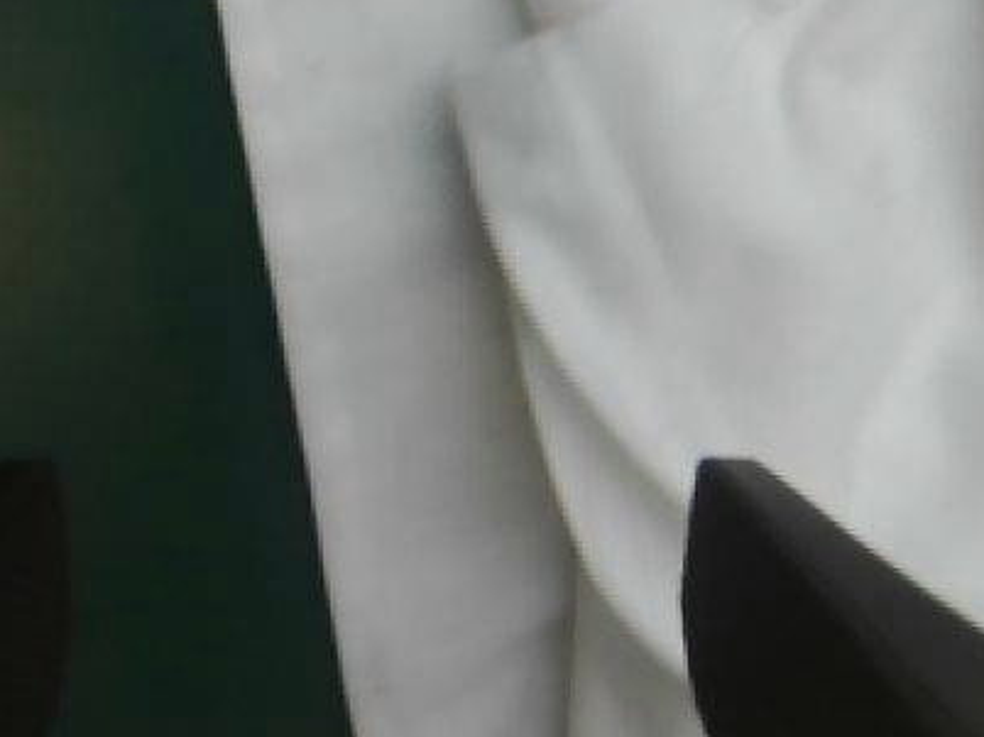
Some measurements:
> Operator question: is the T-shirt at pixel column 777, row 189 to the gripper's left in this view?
No.
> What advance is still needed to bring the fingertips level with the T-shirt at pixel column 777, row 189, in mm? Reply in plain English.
Along where the gripper points, the separation between its tips and the T-shirt at pixel column 777, row 189 is 69 mm.
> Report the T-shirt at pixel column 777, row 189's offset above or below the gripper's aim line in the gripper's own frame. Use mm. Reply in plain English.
In the tool frame, the up-or-down offset from the tool line to the T-shirt at pixel column 777, row 189 is 13 mm up.
